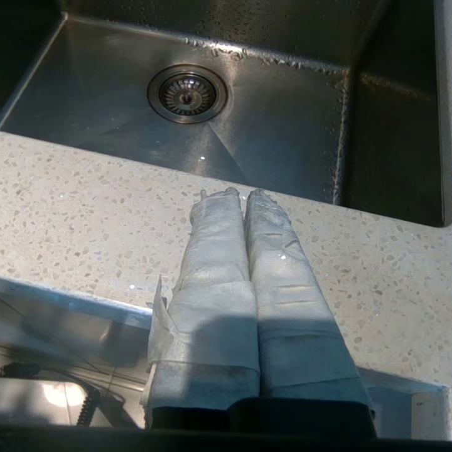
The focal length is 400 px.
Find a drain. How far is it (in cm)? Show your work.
Pixel: (187, 93)
Edge pixels: (147, 94), (226, 94)
Apparent size = 226 − 147 = 79 px
Real size ≈ 11.7 cm
Depth = focal length × real size ÷ apparent size = 400 × 11.7 ÷ 79 = 59.2 cm
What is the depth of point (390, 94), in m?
0.442
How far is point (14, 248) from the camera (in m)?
0.244
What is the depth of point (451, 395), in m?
0.214
